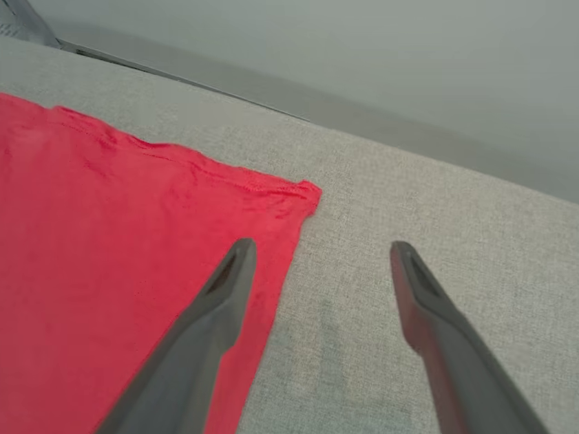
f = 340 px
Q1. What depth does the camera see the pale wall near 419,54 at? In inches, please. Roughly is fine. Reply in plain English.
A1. The pale wall near 419,54 is at a depth of 16 inches.

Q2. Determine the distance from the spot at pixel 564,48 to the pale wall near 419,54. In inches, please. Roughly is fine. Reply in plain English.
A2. The Euclidean distance from the spot at pixel 564,48 to the pale wall near 419,54 measures 6 inches.

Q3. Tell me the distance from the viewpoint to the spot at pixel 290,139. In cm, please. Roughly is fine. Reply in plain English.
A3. Along the camera's viewing axis, the spot at pixel 290,139 is 32 centimeters out.

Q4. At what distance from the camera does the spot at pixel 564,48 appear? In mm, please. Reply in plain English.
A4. The range from the camera to the spot at pixel 564,48 is 326 millimeters.

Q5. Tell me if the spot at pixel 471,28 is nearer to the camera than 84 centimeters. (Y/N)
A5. Y

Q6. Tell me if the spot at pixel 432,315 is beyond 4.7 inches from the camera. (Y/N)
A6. N

